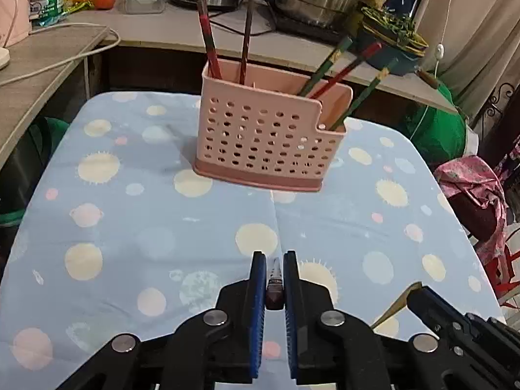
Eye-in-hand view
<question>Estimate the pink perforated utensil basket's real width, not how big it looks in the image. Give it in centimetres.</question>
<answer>About 17.7 cm.</answer>
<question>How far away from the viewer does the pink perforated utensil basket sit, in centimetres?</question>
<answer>About 35.5 cm.</answer>
